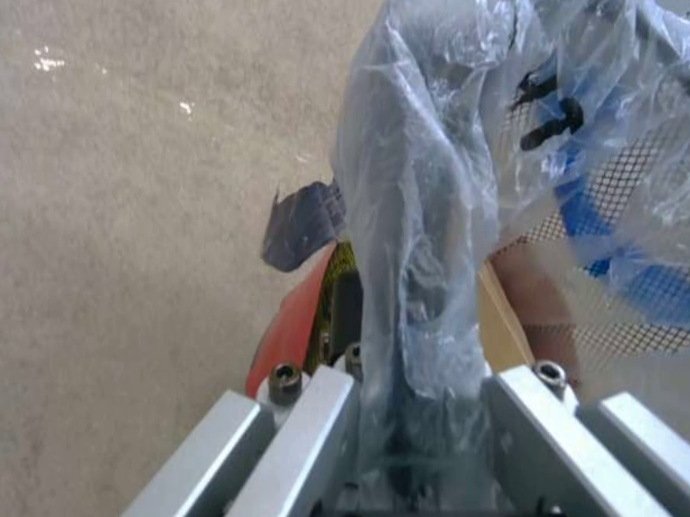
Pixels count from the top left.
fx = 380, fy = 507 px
point (135, 180) depth from viewpoint: 480 mm
distance from camera to point (102, 128): 486 mm
farther from camera (point (49, 193) vs point (626, 252)): point (49, 193)
